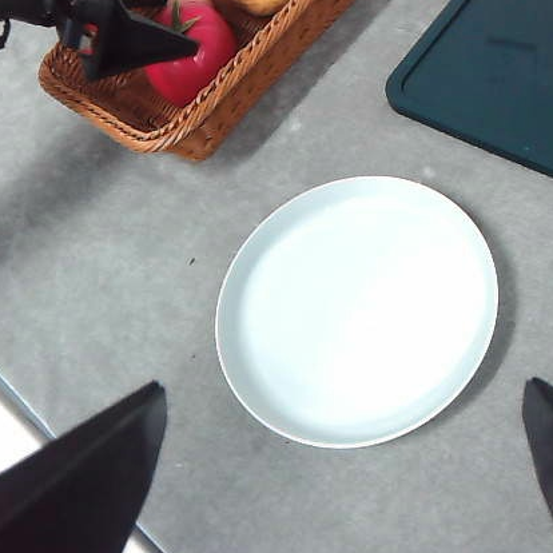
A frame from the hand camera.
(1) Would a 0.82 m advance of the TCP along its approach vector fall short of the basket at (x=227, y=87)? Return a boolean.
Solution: false
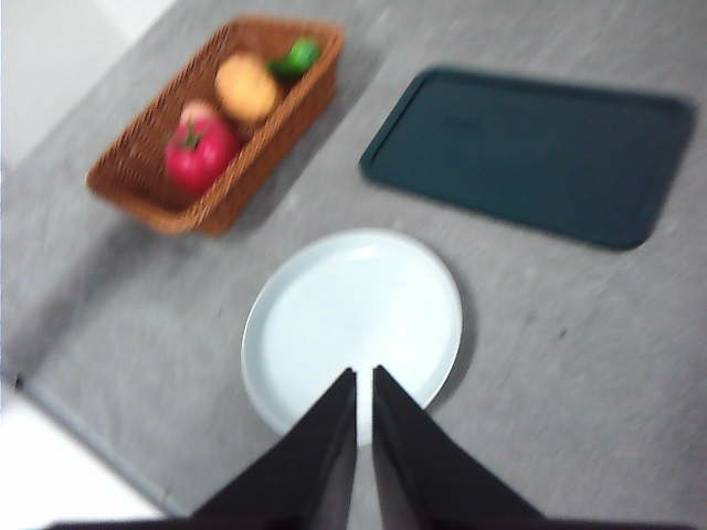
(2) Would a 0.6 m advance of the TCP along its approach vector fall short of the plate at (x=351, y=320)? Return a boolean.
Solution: false
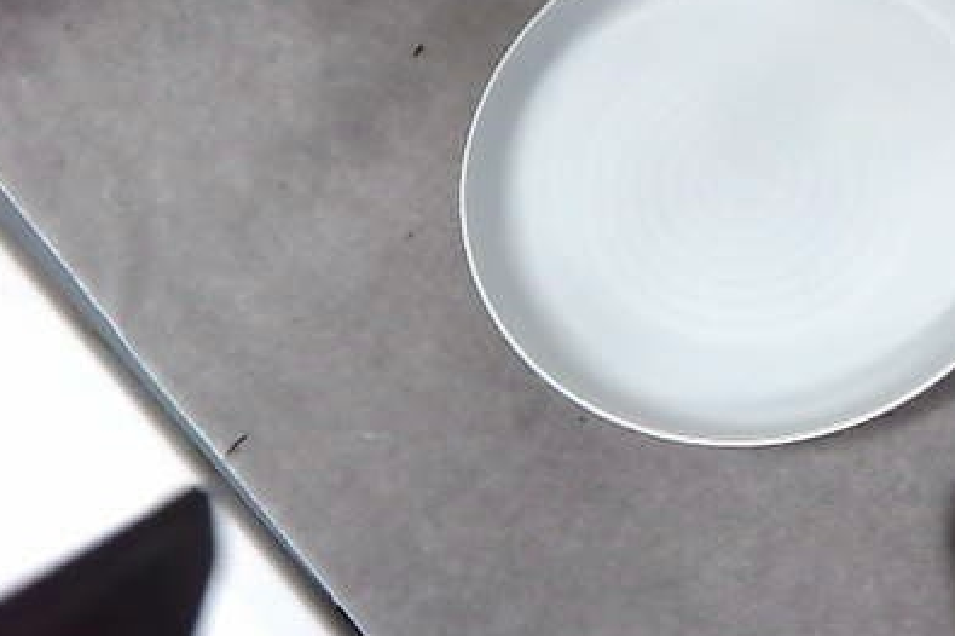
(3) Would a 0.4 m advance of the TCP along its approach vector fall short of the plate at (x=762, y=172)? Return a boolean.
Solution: false
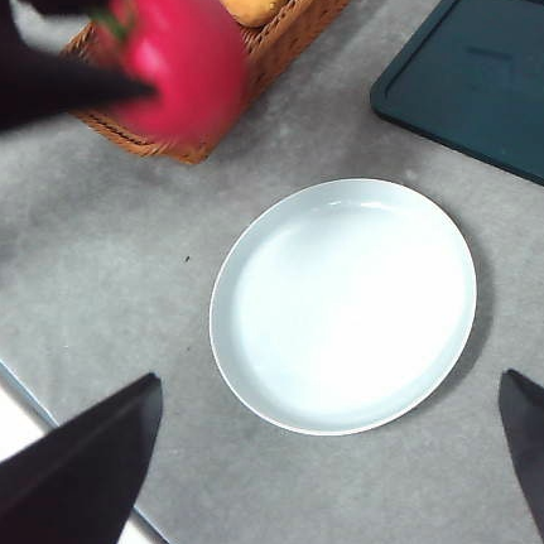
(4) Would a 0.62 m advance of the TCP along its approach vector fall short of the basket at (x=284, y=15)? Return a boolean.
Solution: false
